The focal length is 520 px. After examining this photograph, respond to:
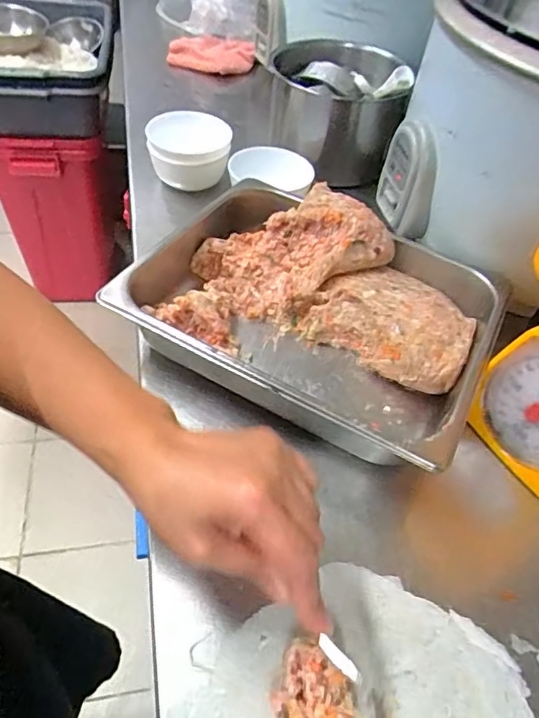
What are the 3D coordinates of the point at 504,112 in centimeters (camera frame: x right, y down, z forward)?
(19.8, -20.8, 43.9)

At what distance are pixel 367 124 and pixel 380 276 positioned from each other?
0.863 feet

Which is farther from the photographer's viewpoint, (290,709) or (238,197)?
(238,197)

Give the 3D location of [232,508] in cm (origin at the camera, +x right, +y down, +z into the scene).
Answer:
(-1.9, 7.6, 26.6)

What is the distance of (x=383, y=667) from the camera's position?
1.121 ft

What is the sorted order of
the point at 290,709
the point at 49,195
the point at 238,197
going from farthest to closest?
1. the point at 49,195
2. the point at 238,197
3. the point at 290,709

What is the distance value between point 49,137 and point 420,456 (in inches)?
50.69

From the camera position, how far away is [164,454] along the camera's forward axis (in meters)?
0.293

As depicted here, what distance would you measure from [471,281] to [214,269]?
0.270 metres

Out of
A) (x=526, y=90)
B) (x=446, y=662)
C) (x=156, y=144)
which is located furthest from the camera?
(x=156, y=144)

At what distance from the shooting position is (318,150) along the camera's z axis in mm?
728

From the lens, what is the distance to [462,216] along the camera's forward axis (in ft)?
1.785

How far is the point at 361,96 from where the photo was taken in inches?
25.21

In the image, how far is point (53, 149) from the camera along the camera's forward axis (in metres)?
1.319

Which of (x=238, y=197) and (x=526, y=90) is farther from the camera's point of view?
(x=238, y=197)

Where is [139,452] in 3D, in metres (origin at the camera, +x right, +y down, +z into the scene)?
(-0.073, 0.052, 0.294)

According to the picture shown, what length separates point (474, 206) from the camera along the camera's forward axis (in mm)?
527

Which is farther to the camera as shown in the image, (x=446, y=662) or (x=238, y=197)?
(x=238, y=197)

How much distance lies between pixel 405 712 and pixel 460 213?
1.463 ft

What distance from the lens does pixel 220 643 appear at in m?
0.341

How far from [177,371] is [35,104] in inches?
42.07

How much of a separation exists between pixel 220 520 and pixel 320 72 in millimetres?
669

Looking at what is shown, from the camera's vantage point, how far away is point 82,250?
1523mm
